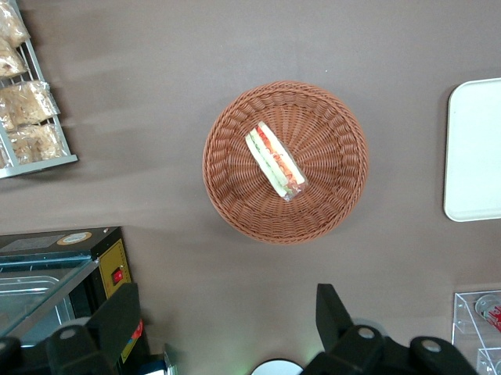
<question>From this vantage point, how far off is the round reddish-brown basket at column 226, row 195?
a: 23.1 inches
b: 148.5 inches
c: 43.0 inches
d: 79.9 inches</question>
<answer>a</answer>
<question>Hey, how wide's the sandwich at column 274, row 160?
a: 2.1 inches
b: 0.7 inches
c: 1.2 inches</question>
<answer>a</answer>
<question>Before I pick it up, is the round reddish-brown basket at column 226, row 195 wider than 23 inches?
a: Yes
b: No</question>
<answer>b</answer>
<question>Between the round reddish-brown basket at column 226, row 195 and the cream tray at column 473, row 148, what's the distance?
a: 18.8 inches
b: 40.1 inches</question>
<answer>a</answer>
